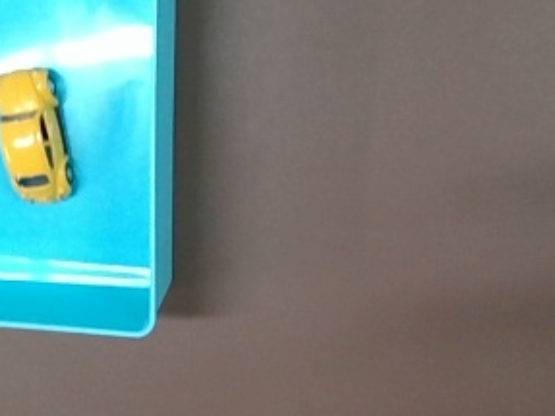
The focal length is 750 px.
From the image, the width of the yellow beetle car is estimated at 5 centimetres.
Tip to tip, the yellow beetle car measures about 10 centimetres.
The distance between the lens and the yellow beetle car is 58 centimetres.
